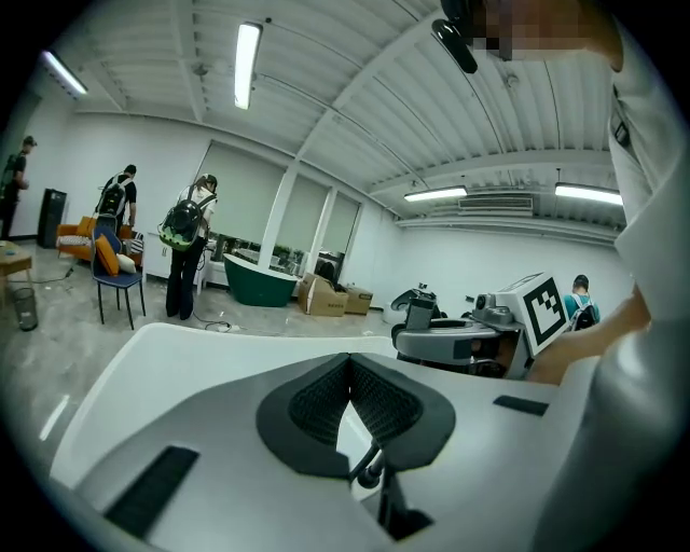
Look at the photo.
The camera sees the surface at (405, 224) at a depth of 4.0 meters.
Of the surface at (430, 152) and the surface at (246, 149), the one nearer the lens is the surface at (430, 152).
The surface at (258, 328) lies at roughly 1.7 meters from the camera.
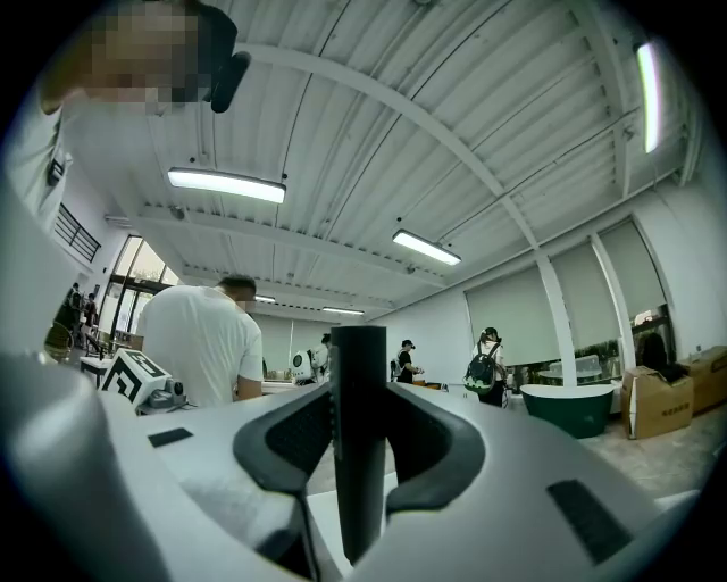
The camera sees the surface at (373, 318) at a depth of 5.3 meters.
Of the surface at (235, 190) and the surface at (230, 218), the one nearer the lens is the surface at (235, 190).
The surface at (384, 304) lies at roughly 4.7 meters from the camera.
